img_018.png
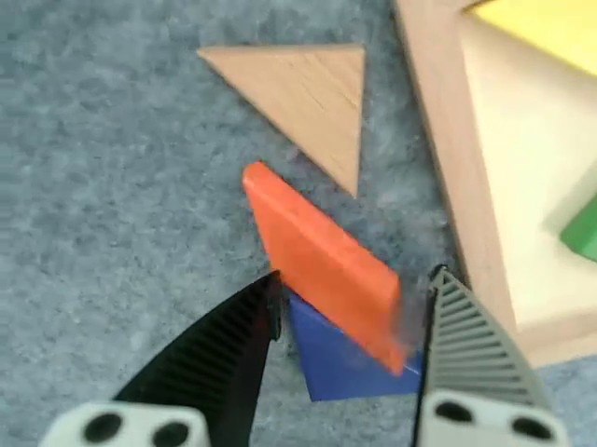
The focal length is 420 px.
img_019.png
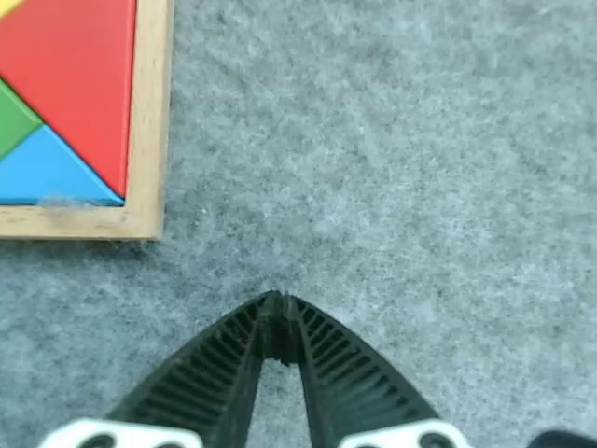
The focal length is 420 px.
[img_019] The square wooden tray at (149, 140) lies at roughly five inches from the camera.
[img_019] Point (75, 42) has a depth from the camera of five inches.
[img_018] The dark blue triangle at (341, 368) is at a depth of five inches.
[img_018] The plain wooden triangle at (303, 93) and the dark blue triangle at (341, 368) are three inches apart.
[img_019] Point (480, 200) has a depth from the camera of six inches.
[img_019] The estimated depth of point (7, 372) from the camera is five inches.
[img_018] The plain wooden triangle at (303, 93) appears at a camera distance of four inches.
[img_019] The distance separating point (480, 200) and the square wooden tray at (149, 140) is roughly four inches.
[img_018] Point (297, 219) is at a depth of four inches.
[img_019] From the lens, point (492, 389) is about five inches away.
